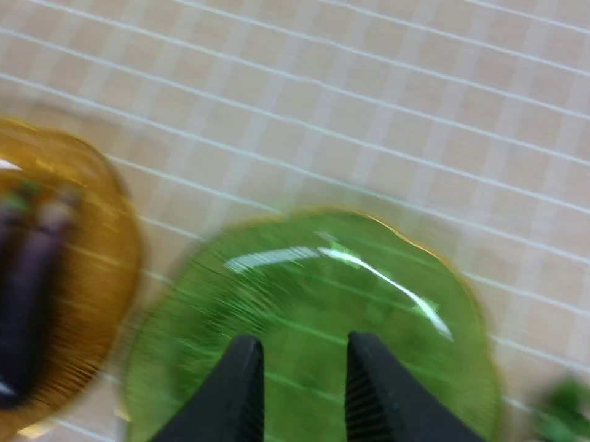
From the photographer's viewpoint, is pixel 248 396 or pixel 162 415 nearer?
pixel 248 396

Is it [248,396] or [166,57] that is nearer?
[248,396]

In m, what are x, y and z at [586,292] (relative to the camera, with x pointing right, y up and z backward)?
(0.201, -0.050, -0.391)

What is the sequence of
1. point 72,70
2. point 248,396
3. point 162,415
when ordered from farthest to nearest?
point 72,70, point 162,415, point 248,396

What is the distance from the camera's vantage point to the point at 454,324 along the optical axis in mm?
368

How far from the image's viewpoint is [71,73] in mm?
496

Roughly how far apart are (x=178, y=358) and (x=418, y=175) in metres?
0.222

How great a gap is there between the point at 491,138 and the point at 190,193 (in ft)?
0.776

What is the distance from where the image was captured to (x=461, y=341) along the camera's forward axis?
1.206 ft

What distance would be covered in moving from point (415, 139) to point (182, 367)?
0.796ft

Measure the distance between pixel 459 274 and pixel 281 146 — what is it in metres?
0.168

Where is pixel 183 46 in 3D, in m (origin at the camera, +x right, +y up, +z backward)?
(-0.097, 0.153, -0.489)

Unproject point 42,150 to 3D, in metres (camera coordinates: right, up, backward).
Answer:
(-0.193, 0.054, -0.425)

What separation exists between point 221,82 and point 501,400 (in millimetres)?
324

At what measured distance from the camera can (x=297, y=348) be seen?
0.379m

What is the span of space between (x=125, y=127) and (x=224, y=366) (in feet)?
1.329

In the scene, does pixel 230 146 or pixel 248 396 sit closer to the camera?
pixel 248 396

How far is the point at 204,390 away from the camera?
0.089 meters

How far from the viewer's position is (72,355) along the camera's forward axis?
0.376 m

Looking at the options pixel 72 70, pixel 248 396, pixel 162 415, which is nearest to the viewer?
pixel 248 396

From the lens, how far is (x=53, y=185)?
0.421 meters

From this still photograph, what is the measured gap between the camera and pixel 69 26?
0.511 meters

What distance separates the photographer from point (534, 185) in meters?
0.416
